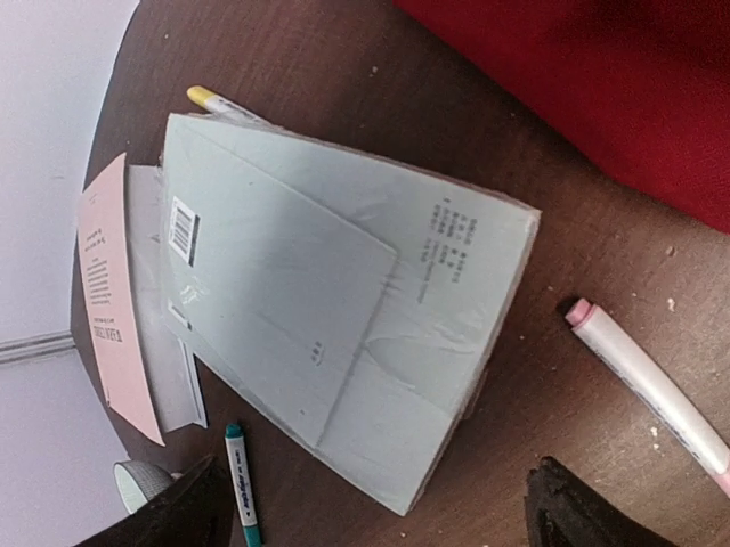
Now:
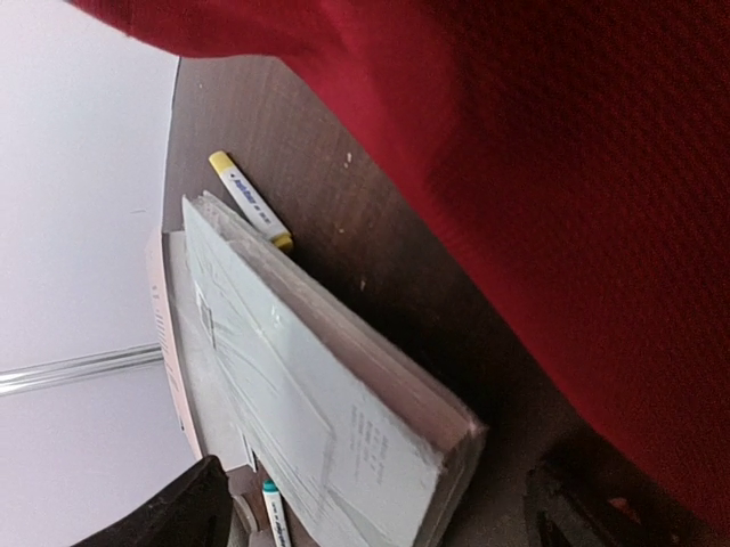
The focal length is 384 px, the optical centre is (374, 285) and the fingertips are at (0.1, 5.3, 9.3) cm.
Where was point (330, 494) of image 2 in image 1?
[367, 349]
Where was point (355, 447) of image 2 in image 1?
[429, 253]
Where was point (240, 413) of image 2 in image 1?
[224, 324]
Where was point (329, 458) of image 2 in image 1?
[384, 290]
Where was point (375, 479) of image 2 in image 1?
[451, 277]
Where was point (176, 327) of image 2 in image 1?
[130, 262]
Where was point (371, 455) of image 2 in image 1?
[451, 250]
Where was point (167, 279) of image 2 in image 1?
[125, 213]
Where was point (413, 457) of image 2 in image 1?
[510, 214]
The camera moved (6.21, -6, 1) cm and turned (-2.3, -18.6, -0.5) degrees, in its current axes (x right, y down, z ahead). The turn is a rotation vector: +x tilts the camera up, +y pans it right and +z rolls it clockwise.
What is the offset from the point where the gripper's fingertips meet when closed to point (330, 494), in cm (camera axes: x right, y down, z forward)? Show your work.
Same point in image 1: (367, 349)
Lens distortion: noticeable, but triangulation still works here
With the camera's turn undone = (367, 349) rotated by (2.3, 18.6, 0.5) degrees = (495, 336)
Disparity in x = 495 - 330 = 165 px
Pixels from centre = 495 - 374 = 121 px
Depth = (focal length * move right - pixels from centre * move ahead) / disparity = (384 * 6.21 - 121 * 1) / 165 = (2384.64 - 121) / 165 = 2263.64 / 165 = 13.7 cm
Right of the camera: about -1.8 cm
Down from the camera: about 8.3 cm
From the fingertips = (right, down, depth) - fingertips = (-1.8, 8.3, 13.7) - (0.1, 5.3, 9.3) = (-1.9, 3.0, 4.4) cm
Between the fingers? no
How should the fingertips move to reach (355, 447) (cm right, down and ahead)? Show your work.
Same point in image 1: (429, 253)
Lens distortion: small
With the camera's turn undone = (429, 253) rotated by (2.3, 18.6, 0.5) degrees = (569, 234)
Disparity in x = 569 - 355 = 214 px
Pixels from centre = 569 - 374 = 195 px
Depth = (focal length * move right - pixels from centre * move ahead) / disparity = (384 * 6.21 - 195 * 1) / 214 = (2384.64 - 195) / 214 = 2189.64 / 214 = 10.2 cm
Right of the camera: about -0.5 cm
Down from the camera: about 4.6 cm
From the fingertips = (right, down, depth) - fingertips = (-0.5, 4.6, 10.2) - (0.1, 5.3, 9.3) = (-0.6, -0.7, 0.9) cm
Between the fingers? maybe
